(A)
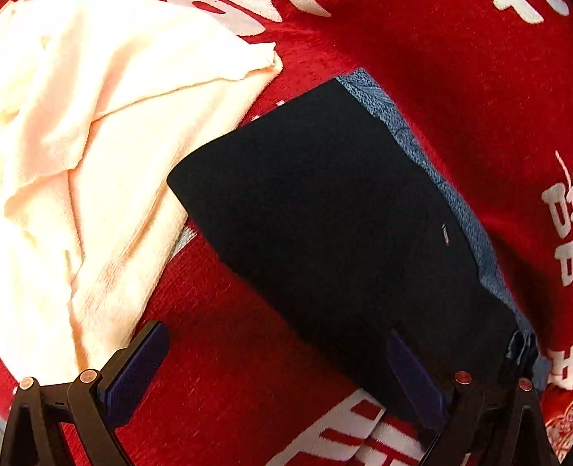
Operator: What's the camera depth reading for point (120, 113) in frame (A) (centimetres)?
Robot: 15.5
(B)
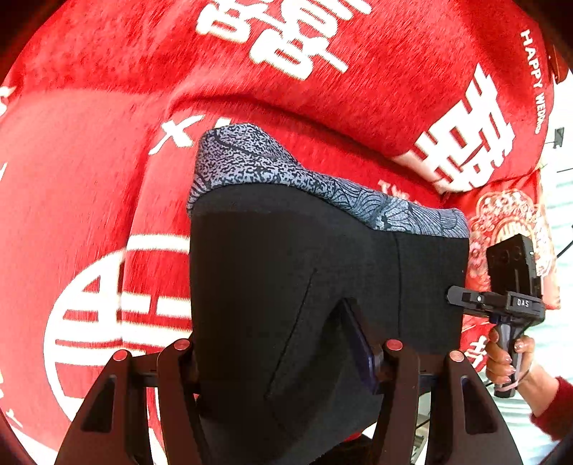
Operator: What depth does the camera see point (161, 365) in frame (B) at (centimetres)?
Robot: 6.2
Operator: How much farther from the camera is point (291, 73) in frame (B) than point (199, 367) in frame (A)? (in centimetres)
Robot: 3.6
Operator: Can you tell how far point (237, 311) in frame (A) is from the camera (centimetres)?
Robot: 15.9
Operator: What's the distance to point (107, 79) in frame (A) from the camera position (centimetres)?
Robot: 14.4
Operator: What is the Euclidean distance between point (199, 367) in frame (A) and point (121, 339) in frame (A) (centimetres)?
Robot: 5.5
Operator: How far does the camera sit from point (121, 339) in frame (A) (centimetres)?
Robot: 13.0
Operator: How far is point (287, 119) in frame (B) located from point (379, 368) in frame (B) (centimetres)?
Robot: 27.8
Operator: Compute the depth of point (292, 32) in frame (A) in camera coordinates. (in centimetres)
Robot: 24.1
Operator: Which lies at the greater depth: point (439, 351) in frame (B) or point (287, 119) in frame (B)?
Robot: point (287, 119) in frame (B)
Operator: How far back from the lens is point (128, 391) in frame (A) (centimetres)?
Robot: 6.6
